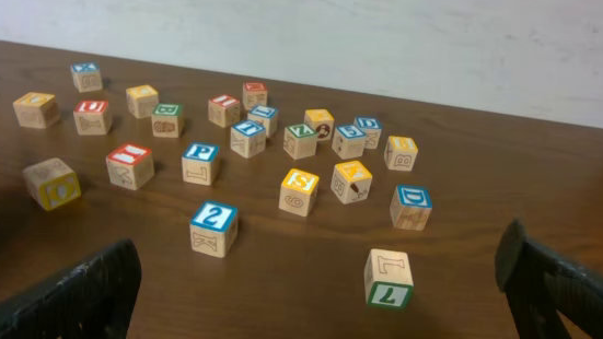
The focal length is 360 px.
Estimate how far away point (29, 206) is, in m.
0.308
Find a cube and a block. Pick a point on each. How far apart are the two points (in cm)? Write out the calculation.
Cube: pixel (387, 267), depth: about 26.7 cm
Block: pixel (49, 175), depth: about 30.0 cm
Offset in the image plane: about 28.9 cm
Depth offset = 30.0 - 26.7 = 3.3 cm
Distance = sqrt(offset in the image plane^2 + depth offset^2) = sqrt(28.9^2 + 3.3^2) = 29.1 cm
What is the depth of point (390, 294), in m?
0.265
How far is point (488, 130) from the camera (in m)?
0.569
